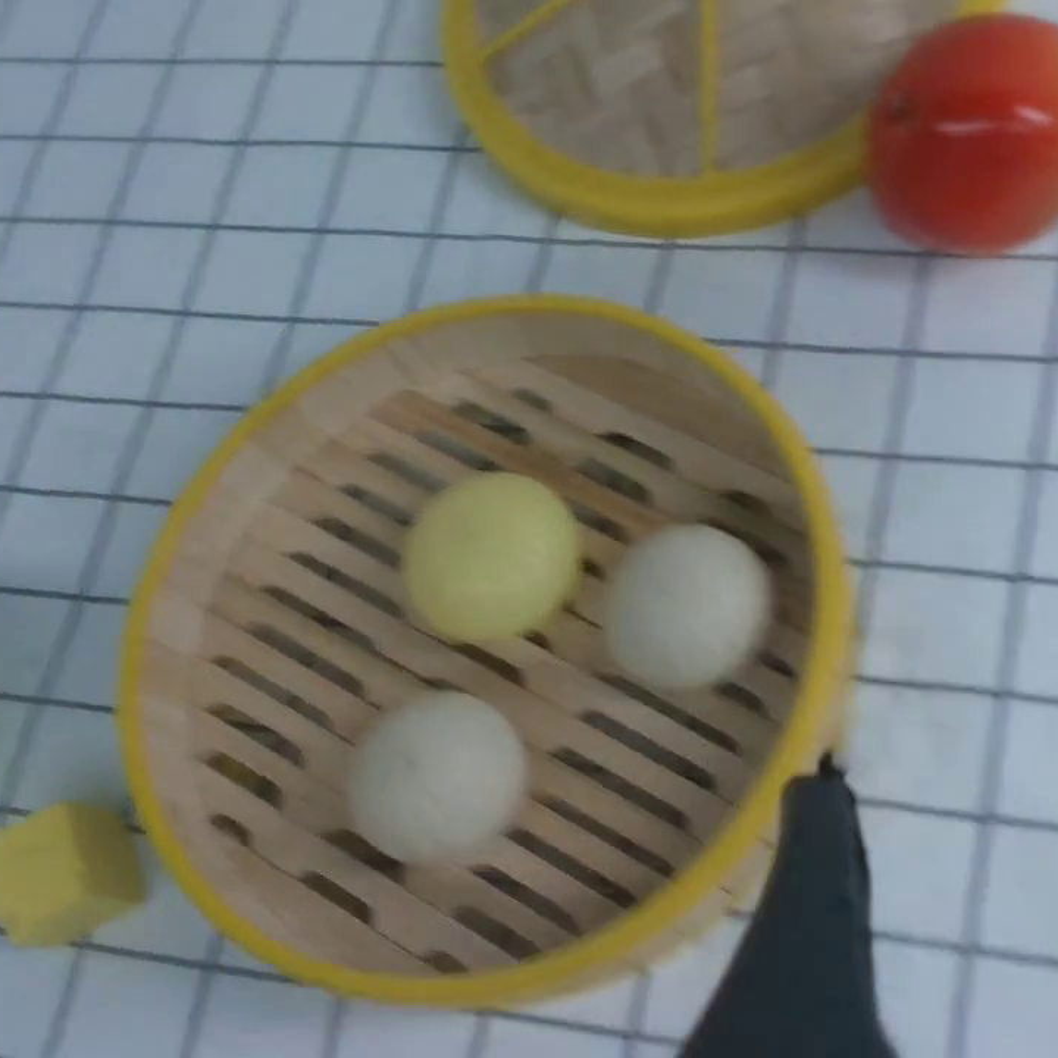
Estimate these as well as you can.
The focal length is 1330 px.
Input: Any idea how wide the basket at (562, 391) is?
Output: ~22.7 cm
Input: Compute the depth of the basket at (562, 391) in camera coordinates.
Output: ~45.5 cm
